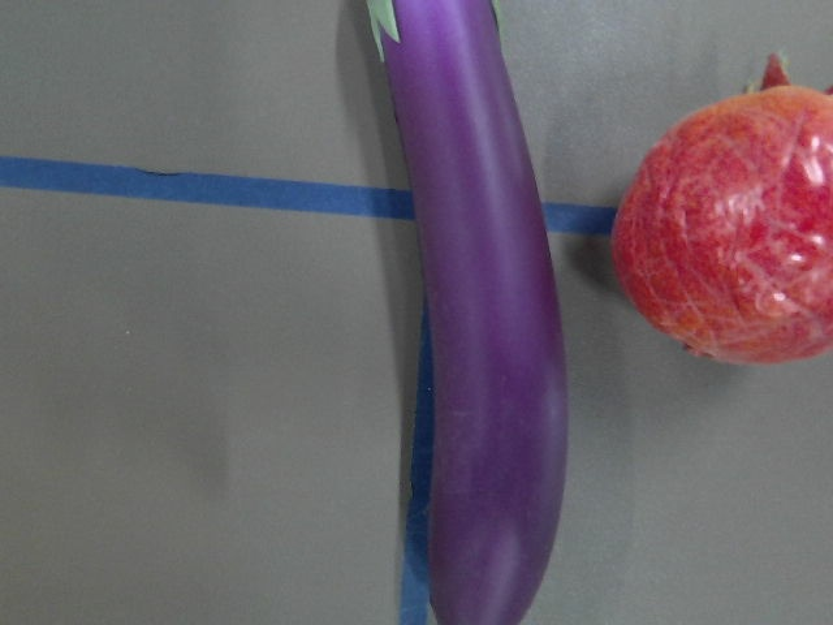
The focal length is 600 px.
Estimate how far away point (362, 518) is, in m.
0.21
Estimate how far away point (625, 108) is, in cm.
21.2
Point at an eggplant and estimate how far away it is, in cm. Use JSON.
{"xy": [499, 462], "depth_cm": 17.6}
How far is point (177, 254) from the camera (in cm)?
20.4
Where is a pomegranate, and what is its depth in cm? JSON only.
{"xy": [724, 224], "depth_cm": 14.9}
